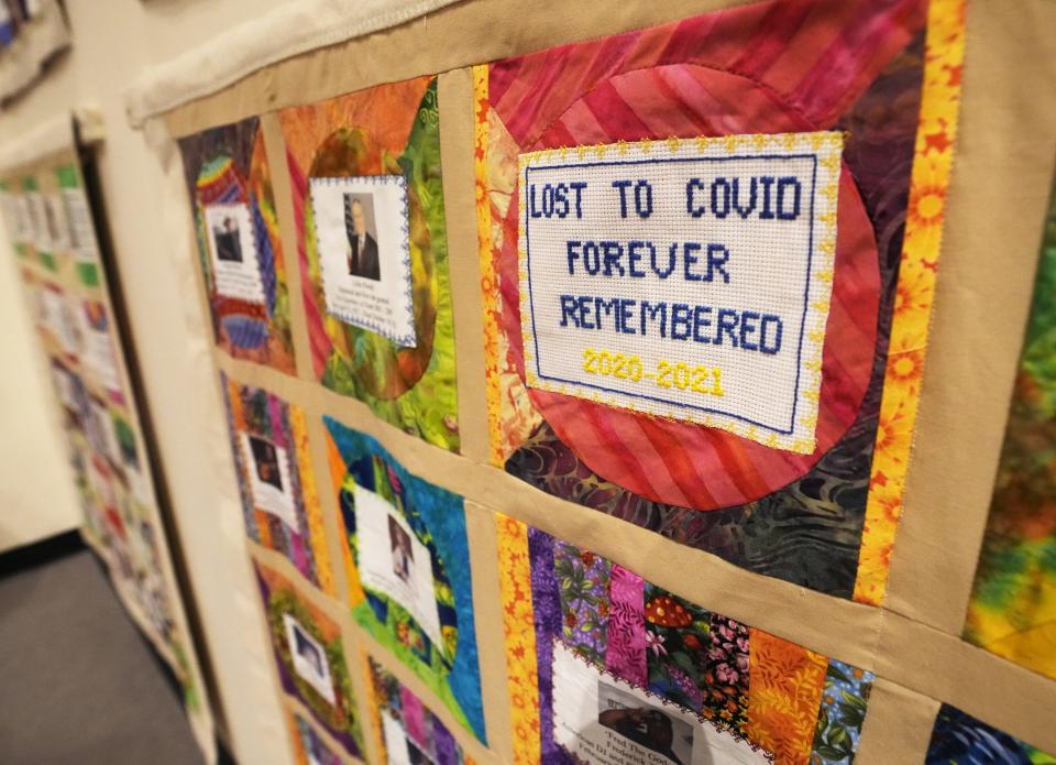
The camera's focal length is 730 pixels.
How far back from the lens is the photograph of man in suit at pixel (x=361, y=239)?
about 0.465 m
How far apart are the red circular fabric applique at pixel (x=691, y=445) and the photograph of man in suit at pixel (x=361, y=239) in real space, point to point?
about 0.260 m
Find the depth of the red circular fabric applique.
about 0.318 m
which of the point at (x=954, y=271) and the point at (x=629, y=389) does the camera see from farther away
the point at (x=629, y=389)
Say the depth of the point at (x=780, y=338).
about 0.278 m
Compute the depth of the point at (x=686, y=430) in camera coordinates.
about 0.318 m
